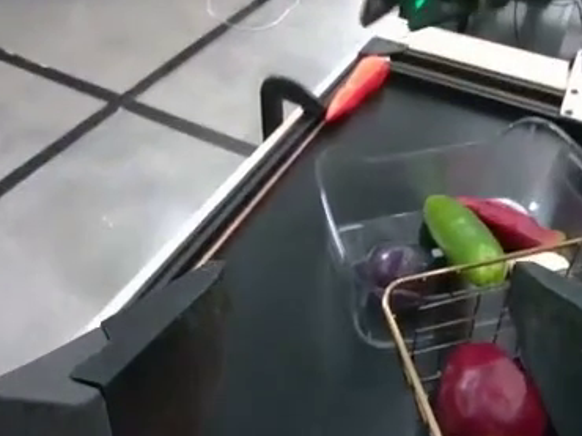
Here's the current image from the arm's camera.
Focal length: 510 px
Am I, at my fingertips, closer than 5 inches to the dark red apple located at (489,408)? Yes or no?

no

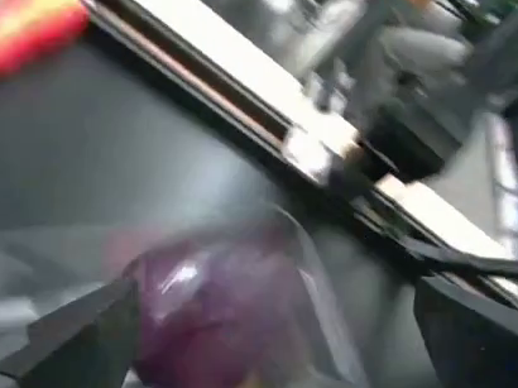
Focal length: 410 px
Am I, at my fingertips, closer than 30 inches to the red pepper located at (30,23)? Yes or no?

yes

